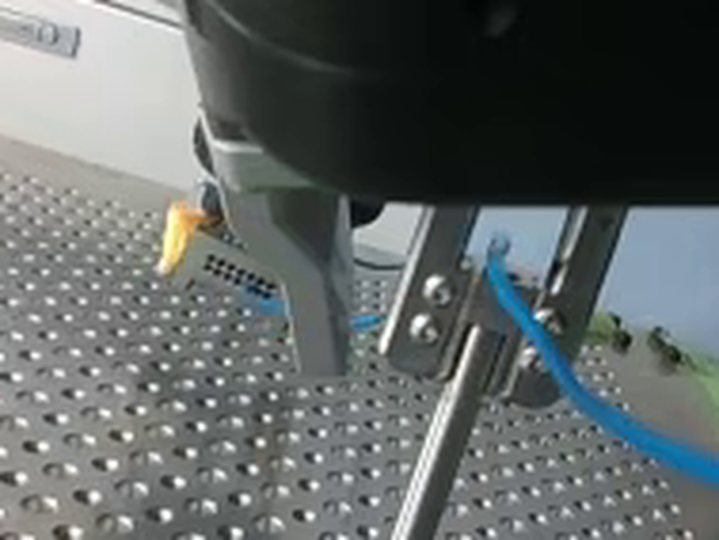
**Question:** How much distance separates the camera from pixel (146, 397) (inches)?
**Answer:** Approximately 15.6 in.

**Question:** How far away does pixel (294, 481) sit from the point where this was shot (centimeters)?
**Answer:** About 37.0 cm from the camera.

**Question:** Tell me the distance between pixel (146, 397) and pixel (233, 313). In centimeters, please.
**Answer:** They're about 10.5 cm apart.

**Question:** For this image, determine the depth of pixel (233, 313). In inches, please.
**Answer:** Depth: 19.6 in.

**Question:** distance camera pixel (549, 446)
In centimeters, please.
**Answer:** Approximately 45.7 cm.

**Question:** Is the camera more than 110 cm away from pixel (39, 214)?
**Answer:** no

